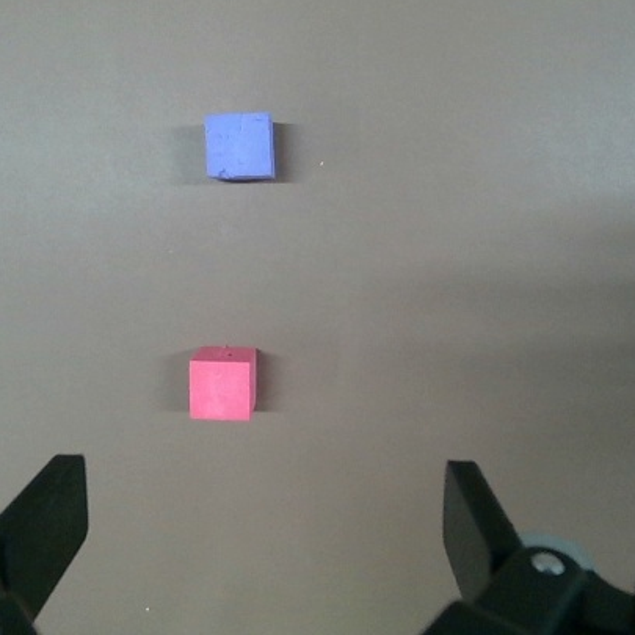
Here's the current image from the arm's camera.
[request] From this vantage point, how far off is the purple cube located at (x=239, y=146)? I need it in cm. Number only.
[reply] 57.2
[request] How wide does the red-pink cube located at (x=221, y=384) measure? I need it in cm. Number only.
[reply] 6.6
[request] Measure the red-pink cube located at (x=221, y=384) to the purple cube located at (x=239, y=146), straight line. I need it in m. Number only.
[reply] 0.230
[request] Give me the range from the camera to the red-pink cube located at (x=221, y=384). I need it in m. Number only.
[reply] 0.594
